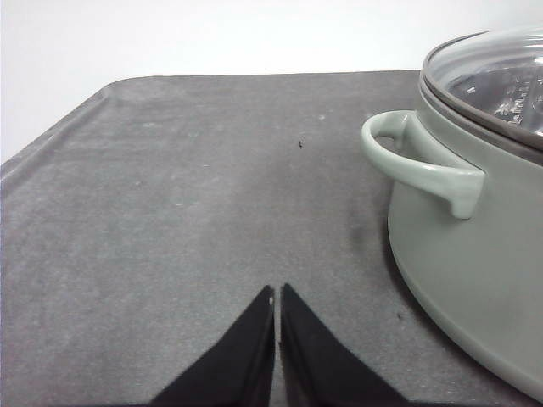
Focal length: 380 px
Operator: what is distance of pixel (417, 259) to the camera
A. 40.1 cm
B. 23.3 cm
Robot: B
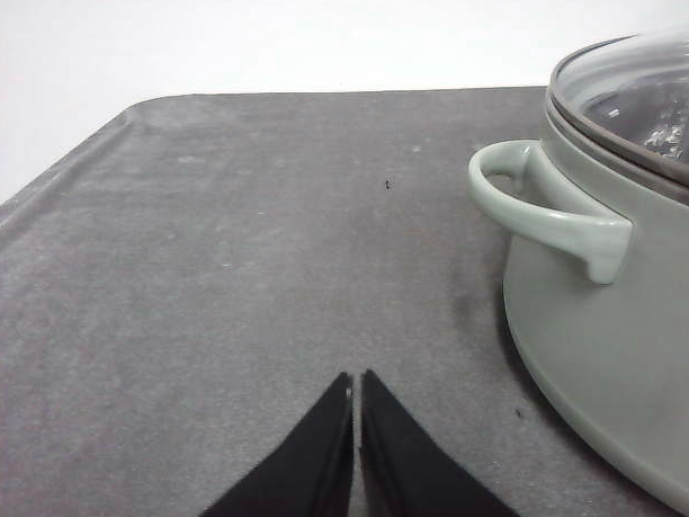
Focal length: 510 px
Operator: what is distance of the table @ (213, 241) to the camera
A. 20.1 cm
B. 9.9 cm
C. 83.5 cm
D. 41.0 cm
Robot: D
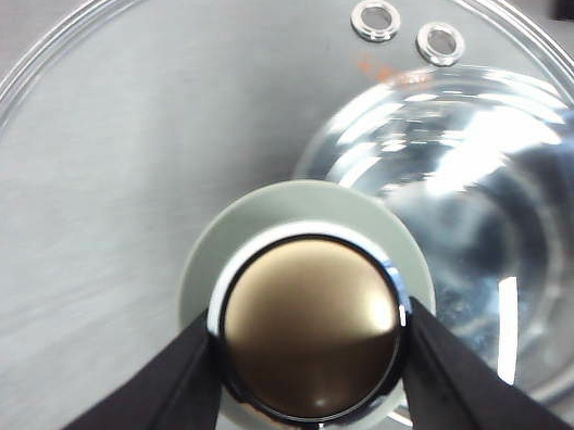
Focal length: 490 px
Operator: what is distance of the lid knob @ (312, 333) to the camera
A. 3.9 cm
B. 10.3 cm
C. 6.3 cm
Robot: B
